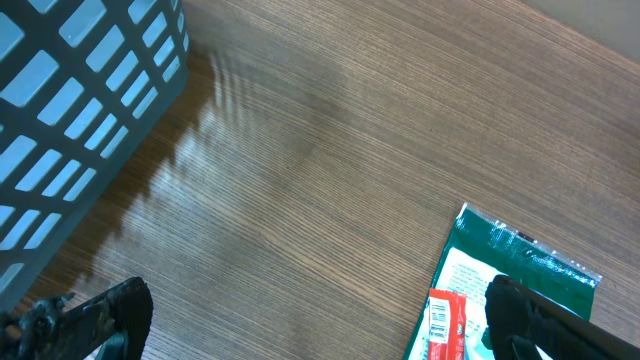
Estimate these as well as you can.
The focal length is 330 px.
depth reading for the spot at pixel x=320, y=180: 29.8 cm.
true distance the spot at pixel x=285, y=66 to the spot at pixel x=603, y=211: 34.8 cm.
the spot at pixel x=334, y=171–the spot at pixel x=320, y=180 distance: 1.6 cm.
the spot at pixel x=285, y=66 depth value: 32.6 cm.
